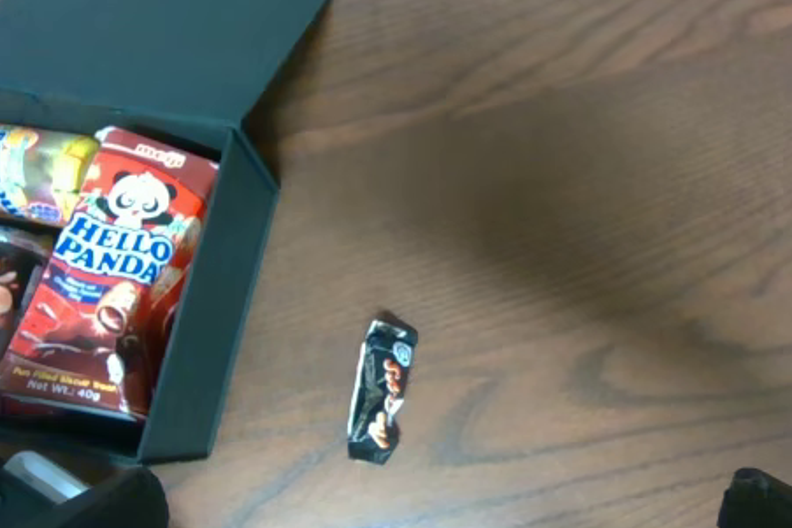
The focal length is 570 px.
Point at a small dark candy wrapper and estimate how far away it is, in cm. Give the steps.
Location: (381, 390)
Edge pixels: (355, 383), (405, 392)
Span in the image = √((405 − 355)² + (392 − 383)²) = 51 px
True span ≈ 3.2 cm
Distance = focal length × true span ÷ span in the image = 570 × 3.2 ÷ 51 = 35.8 cm
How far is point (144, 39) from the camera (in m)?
0.349
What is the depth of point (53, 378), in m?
0.256
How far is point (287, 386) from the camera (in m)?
0.356
